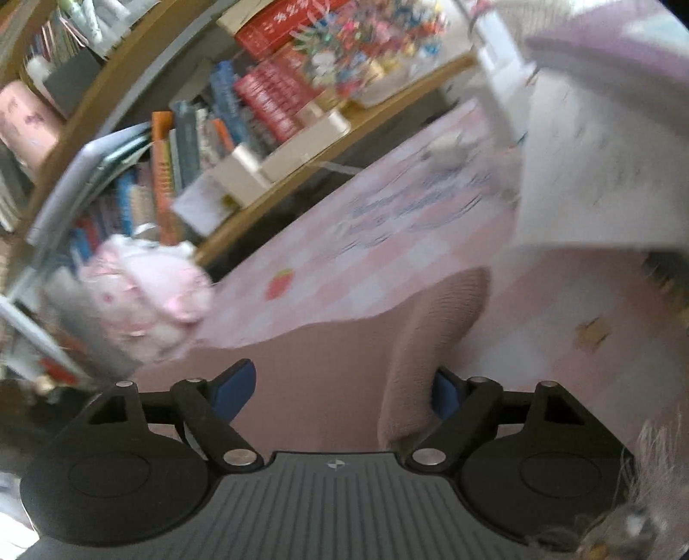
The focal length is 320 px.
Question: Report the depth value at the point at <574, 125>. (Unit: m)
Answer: 0.104

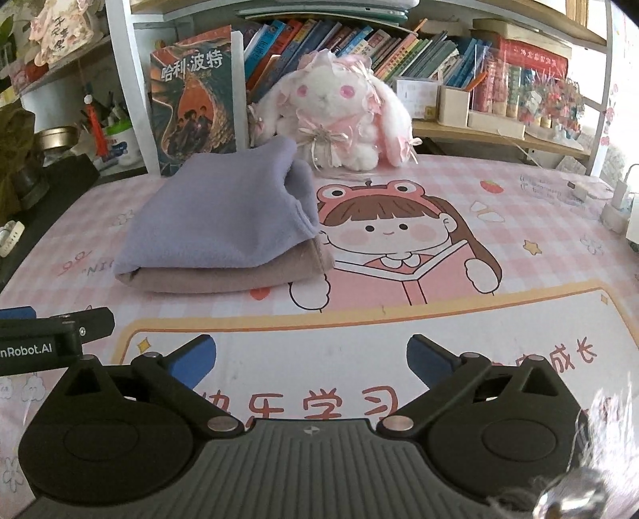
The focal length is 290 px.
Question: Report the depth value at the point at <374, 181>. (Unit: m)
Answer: 0.383

